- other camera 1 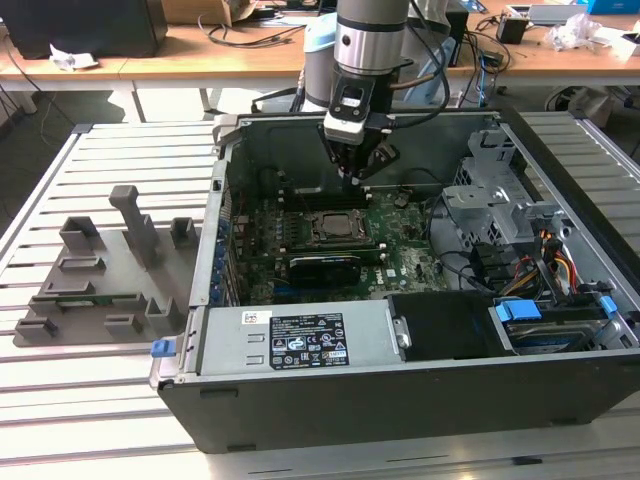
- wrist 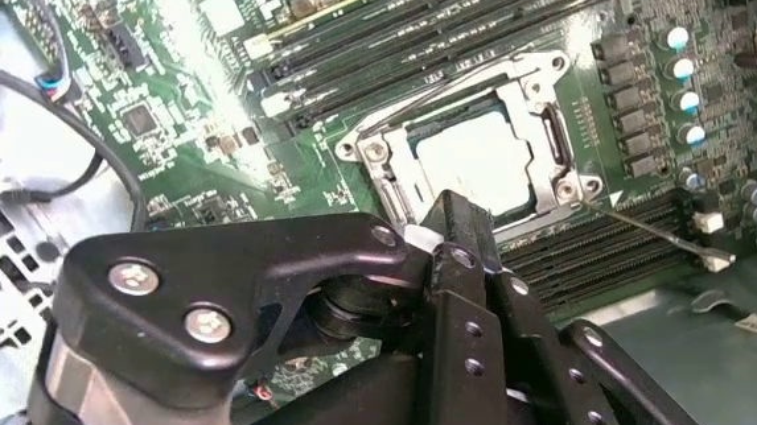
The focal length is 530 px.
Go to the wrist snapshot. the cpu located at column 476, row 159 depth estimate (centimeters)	22.1
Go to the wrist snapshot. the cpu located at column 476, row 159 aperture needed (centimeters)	4.3
